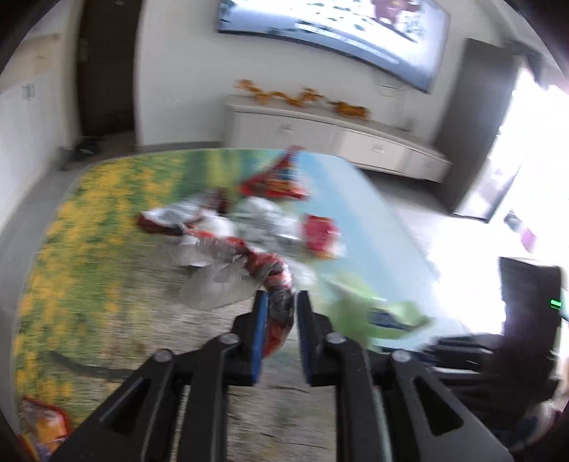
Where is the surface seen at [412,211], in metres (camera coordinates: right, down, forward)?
(0.926, -0.194, 1.347)

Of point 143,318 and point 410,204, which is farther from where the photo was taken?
point 410,204

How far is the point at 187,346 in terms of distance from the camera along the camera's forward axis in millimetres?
156

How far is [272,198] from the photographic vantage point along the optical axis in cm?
31.2

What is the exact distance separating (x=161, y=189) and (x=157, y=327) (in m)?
0.211

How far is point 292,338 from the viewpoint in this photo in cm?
18.0

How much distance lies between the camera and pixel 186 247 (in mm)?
164

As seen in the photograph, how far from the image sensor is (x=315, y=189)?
1.160ft

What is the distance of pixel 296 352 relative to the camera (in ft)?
0.563

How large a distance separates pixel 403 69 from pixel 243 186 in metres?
1.594

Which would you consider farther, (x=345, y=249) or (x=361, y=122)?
(x=361, y=122)

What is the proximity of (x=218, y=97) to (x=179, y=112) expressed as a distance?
0.264 m

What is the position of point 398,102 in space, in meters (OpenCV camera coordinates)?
(0.909, -1.066, 1.278)

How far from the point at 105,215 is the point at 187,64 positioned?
3.896 ft

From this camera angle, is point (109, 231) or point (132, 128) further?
point (132, 128)

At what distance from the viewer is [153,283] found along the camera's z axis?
0.188 m

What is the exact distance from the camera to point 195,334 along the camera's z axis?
165 mm
